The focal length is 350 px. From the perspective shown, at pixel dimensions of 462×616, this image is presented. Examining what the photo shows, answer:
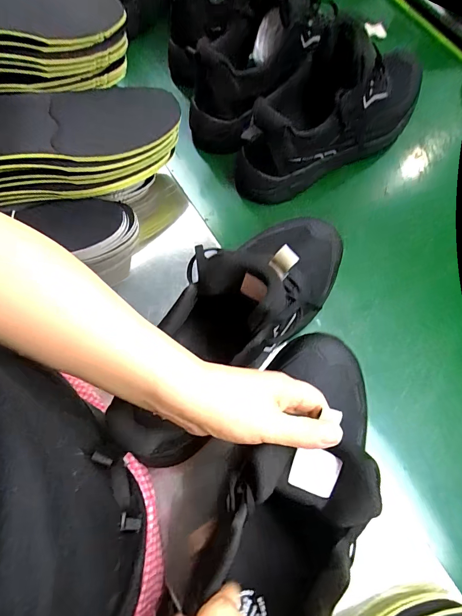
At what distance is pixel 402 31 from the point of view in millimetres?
676

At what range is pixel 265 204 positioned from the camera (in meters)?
0.512

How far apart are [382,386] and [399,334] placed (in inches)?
2.84

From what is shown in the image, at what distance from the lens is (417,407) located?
421 millimetres

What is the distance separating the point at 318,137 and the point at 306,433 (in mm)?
354

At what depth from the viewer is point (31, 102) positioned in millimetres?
403

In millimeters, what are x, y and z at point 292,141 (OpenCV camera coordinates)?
(72, -195, 410)

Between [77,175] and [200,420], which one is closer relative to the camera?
[200,420]

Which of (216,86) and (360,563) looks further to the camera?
(216,86)

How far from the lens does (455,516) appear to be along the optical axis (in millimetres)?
399

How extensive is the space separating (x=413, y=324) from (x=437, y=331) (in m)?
0.036

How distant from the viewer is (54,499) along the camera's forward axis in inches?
7.67

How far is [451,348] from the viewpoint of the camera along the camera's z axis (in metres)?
0.457

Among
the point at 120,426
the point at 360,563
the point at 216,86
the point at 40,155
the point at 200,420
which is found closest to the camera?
the point at 200,420

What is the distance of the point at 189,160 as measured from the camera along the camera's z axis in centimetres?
51.2

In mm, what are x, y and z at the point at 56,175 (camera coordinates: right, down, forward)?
(-189, -143, 379)

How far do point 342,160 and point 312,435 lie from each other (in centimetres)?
40.2

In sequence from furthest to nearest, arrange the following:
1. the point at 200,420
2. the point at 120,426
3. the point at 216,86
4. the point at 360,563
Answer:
the point at 216,86 → the point at 360,563 → the point at 120,426 → the point at 200,420

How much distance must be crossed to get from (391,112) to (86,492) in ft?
1.869

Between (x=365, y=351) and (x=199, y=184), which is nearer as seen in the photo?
(x=365, y=351)

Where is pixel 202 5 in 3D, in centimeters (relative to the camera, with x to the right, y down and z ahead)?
(-4.3, -45.4, 52.4)

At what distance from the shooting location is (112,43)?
15.76 inches

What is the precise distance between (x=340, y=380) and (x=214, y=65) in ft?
1.384
